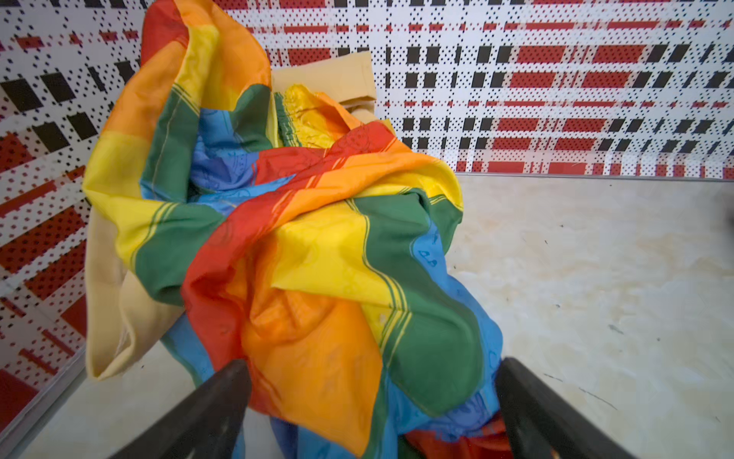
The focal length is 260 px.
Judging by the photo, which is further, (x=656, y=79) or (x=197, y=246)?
(x=656, y=79)

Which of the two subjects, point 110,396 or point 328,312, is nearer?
point 328,312

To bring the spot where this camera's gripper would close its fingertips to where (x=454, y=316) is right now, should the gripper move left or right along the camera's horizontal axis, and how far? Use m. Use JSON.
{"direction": "right", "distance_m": 0.041}

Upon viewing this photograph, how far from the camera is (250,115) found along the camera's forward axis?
0.196 metres

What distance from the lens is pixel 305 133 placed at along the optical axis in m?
0.255

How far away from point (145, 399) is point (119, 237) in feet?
0.524

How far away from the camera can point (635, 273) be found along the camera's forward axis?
0.281 metres

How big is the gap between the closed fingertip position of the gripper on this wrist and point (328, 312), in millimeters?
33

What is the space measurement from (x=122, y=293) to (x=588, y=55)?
596 millimetres

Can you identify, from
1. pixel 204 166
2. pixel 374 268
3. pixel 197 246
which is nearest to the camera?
pixel 197 246

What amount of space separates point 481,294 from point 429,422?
162 millimetres

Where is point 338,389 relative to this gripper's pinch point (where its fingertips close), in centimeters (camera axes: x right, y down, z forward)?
(-1.2, 0.7, 0.4)

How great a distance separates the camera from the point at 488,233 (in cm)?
33.6

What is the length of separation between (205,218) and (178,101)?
0.076m

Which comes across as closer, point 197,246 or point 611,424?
point 197,246

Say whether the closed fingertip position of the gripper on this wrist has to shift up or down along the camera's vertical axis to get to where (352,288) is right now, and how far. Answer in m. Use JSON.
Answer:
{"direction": "up", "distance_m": 0.025}

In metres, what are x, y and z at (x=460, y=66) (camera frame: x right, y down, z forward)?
(0.142, -0.241, 0.415)

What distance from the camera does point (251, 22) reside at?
1.281 feet

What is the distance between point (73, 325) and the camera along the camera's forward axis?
268 mm

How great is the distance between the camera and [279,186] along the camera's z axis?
166mm

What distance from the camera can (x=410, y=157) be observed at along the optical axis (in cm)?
20.4

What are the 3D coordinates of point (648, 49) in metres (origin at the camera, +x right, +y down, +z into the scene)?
(0.415, -0.249, 0.386)

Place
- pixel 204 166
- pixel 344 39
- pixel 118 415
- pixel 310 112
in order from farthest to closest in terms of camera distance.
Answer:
pixel 344 39 > pixel 310 112 > pixel 118 415 > pixel 204 166

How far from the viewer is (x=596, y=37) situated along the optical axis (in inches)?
15.05

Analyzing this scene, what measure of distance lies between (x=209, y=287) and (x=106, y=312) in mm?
53

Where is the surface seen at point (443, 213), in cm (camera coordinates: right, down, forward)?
(6.8, -1.2, 24.5)

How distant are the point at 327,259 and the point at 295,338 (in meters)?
0.037
